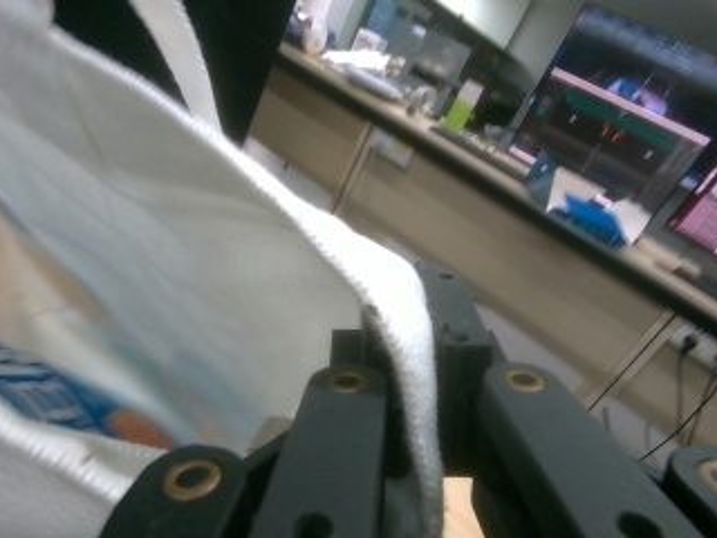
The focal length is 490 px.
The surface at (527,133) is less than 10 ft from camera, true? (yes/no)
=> yes
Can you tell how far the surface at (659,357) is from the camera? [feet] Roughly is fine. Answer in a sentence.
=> From the look of it, the surface at (659,357) is 5 ft from the camera.
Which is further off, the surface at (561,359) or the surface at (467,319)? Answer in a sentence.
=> Depth comparison of the surface at (561,359) and the surface at (467,319): the farther is the surface at (561,359).
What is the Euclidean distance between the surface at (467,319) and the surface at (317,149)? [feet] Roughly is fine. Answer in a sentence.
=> The real-world distance between the surface at (467,319) and the surface at (317,149) is approximately 6 ft.
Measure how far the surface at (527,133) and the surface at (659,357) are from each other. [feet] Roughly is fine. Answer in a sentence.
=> The surface at (527,133) and the surface at (659,357) are 3 ft apart.
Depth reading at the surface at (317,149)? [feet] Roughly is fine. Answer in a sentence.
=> From the look of it, the surface at (317,149) is 6 ft from the camera.
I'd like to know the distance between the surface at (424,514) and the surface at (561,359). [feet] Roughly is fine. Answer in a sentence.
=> Measured in 3D, the distance from the surface at (424,514) to the surface at (561,359) is 6 ft.
